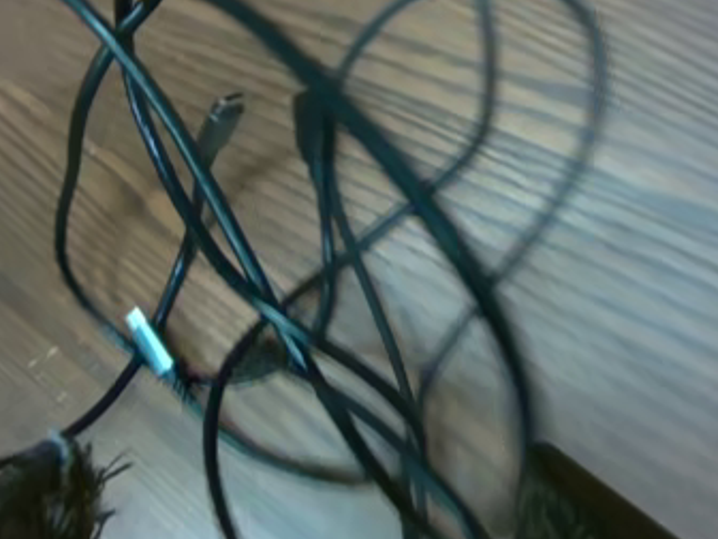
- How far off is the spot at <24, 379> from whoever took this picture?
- ~298 millimeters
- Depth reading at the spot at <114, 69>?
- ~299 millimeters
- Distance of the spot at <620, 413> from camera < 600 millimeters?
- yes
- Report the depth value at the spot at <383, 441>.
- ~264 millimeters
